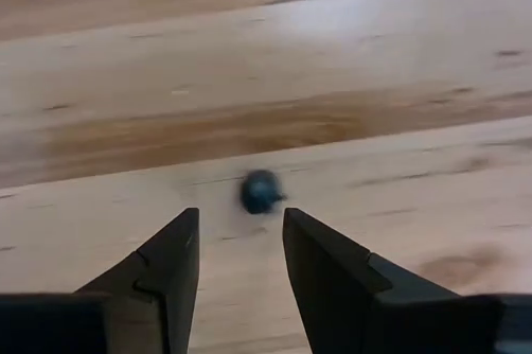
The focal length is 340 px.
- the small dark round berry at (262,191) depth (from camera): 118mm
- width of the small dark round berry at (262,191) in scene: 15mm
